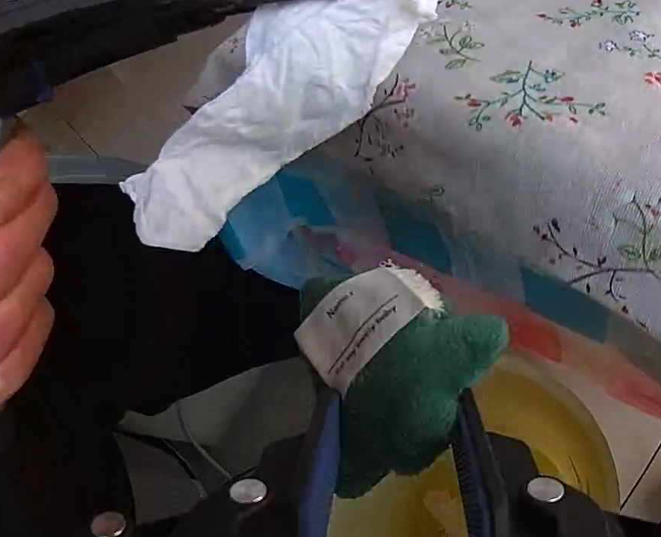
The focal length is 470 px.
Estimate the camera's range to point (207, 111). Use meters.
0.128 m
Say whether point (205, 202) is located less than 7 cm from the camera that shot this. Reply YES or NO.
NO
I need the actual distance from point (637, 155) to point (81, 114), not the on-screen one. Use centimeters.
229.0 cm
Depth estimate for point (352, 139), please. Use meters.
0.225 m
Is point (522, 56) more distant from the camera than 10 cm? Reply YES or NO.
YES
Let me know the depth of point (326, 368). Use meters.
0.127 m
